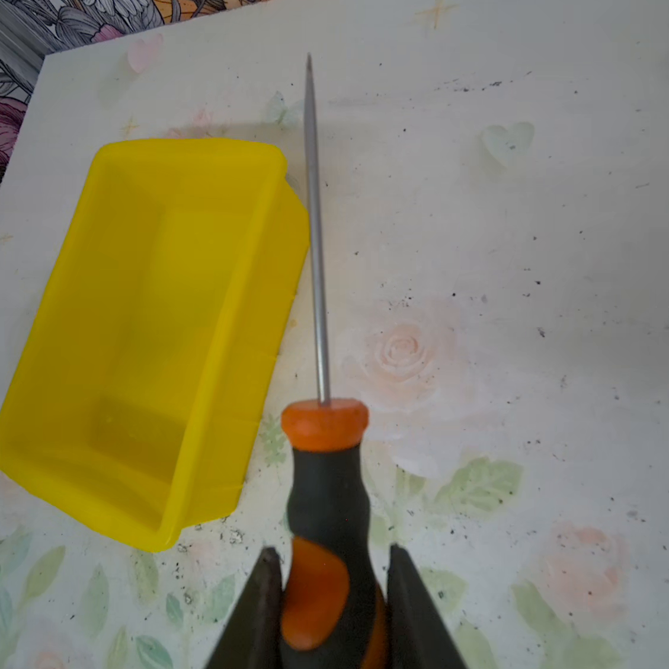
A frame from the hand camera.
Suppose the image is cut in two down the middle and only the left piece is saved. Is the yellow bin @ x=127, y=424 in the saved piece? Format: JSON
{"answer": "yes"}
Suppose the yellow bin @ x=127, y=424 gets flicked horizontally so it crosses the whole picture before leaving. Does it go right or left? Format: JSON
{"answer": "right"}
